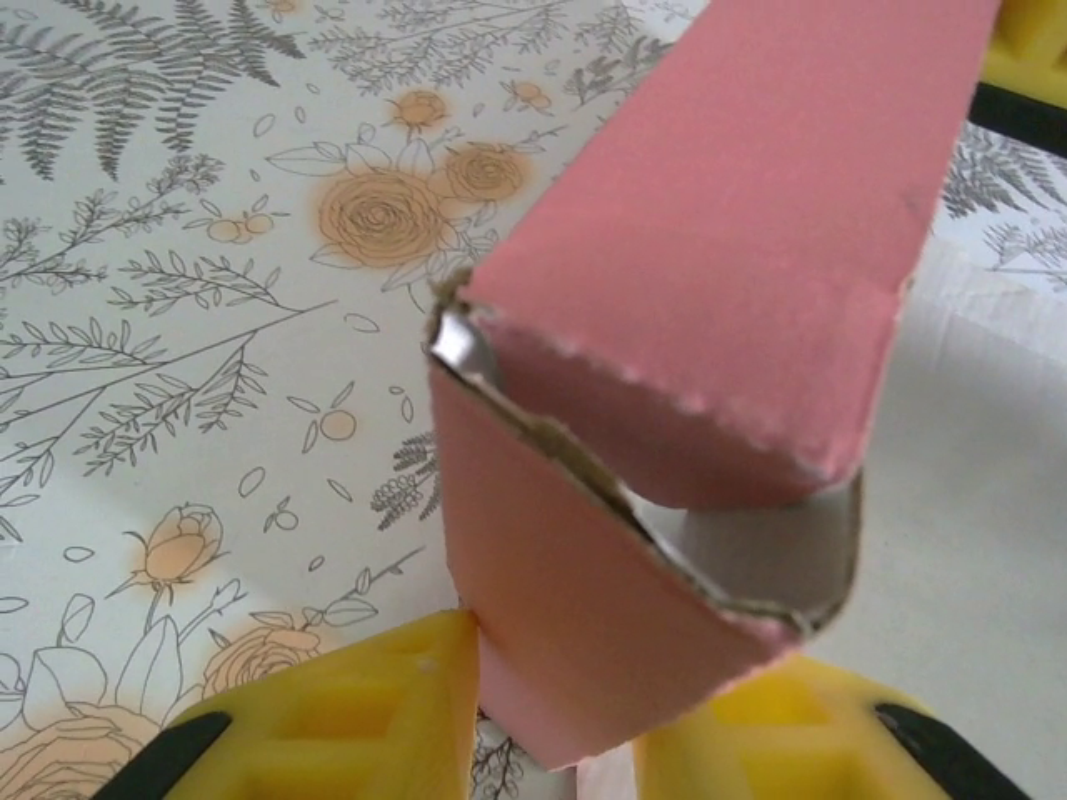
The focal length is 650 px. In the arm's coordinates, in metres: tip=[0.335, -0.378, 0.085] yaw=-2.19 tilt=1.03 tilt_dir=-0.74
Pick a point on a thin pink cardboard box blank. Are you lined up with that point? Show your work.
Thin pink cardboard box blank: pixel (734, 250)
Where the gripper would land if lowered straight down: (551, 638)
Gap right in the image: about 0.005 m
Gap up in the image: about 0.017 m
Image right, in the arm's axes = (cos(yaw), sin(yaw)) = (cos(-2.19), sin(-2.19)) = (-0.580, -0.814)
Image up, in the arm's axes = (-sin(yaw), cos(yaw)) = (0.814, -0.580)
Move = gap right * image right + gap up * image up = 0.005 * (-0.580, -0.814) + 0.017 * (0.814, -0.580) = (0.011, -0.014) m
Goal = tip + move = (0.335, -0.378) + (0.011, -0.014) = (0.346, -0.392) m
Length of the move = sqrt(0.011^2 + (-0.014)^2) = 0.018 m
Lined up (within 0.02 m)? 0.018 < 0.02, so yes
